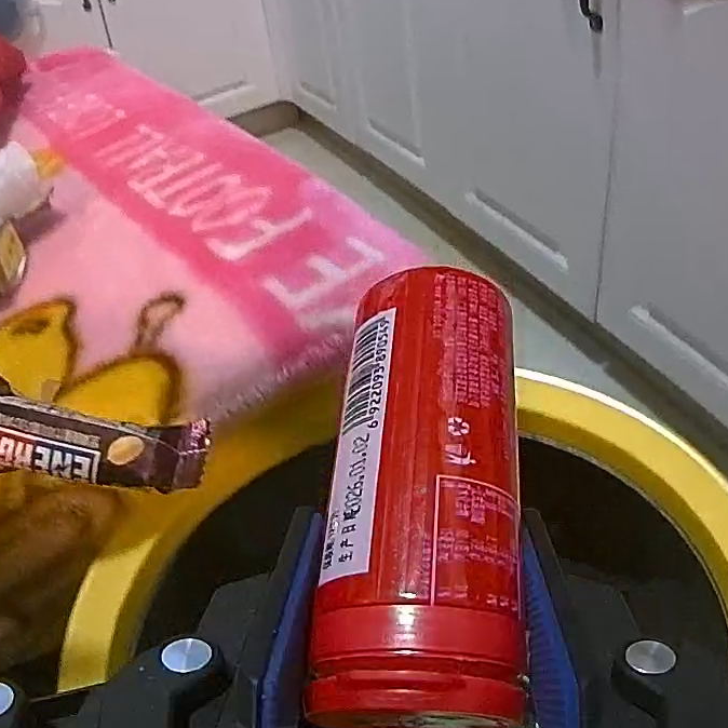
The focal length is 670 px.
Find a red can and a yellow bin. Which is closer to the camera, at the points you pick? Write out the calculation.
Red can: at (419, 610), depth ~ 8.9 cm
Yellow bin: at (569, 420), depth ~ 27.9 cm
Comparison: 8.9 < 27.9
Answer: red can
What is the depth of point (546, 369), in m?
0.98
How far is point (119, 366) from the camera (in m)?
0.26
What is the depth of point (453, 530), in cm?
9.8
